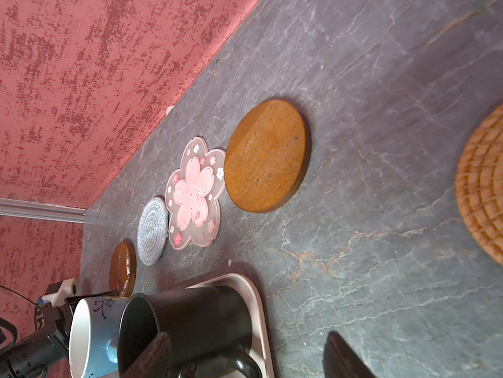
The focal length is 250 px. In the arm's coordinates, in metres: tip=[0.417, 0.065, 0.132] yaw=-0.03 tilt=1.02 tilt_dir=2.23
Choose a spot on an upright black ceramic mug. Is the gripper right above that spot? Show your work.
Upright black ceramic mug: at (201, 321)
Going straight down, the gripper lands at: (365, 319)
Offset right in the image ≈ -0.110 m
Offset up in the image ≈ -0.007 m
Image right, in the arm's axes = (cos(yaw), sin(yaw)) = (cos(-0.03), sin(-0.03)) = (1.000, -0.030)
Image up, in the arm's axes = (-sin(yaw), cos(yaw)) = (0.030, 1.000)
Move = offset right × image right + offset up × image up = -0.110 × (1.000, -0.030) + (-0.007) × (0.030, 1.000) = (-0.110, -0.004) m
Target = tip + move = (0.417, 0.065) + (-0.110, -0.004) = (0.307, 0.061) m
Length of the move = √((-0.110)² + (-0.004)²) = 0.110 m
Lined up (within 0.02 m)? 0.110 ≥ 0.02, so no
